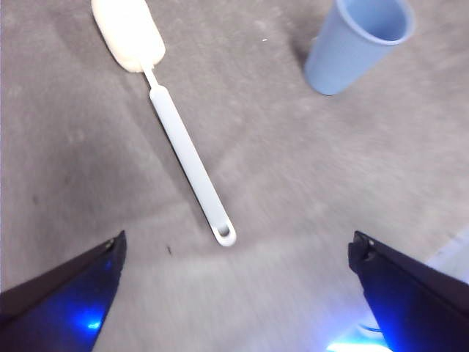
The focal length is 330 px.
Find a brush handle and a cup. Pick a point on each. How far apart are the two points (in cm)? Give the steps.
Brush handle: at (189, 159), depth: about 31.8 cm
Cup: at (377, 28), depth: about 34.7 cm
Offset in the image plane: about 23.4 cm
Depth offset = 34.7 - 31.8 = 2.9 cm
Total distance = sqrt(offset in the image plane^2 + depth offset^2) = sqrt(23.4^2 + 2.9^2) = 23.6 cm
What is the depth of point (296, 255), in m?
0.324
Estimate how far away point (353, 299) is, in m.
0.092
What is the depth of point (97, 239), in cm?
28.9
